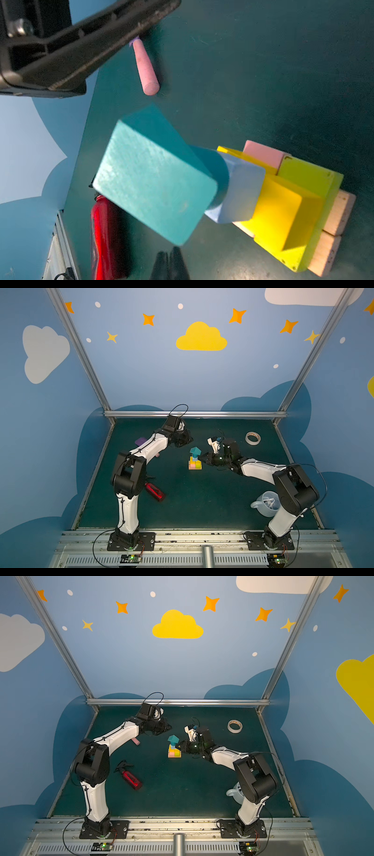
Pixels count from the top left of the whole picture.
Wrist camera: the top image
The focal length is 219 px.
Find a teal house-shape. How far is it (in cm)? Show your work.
Pixel: (153, 177)
Edge pixels: (111, 136), (207, 210)
Apparent span = sqrt((207 - 111)^2 + (210 - 136)^2) = 121 px
Real span: about 4.2 cm
Depth = focal length * real span / apparent span = 219 * 4.2 / 121 = 7.6 cm
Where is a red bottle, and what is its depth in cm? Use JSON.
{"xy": [106, 238], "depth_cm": 32.1}
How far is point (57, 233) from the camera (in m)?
0.648
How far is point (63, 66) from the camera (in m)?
0.095
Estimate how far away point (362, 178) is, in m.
0.135
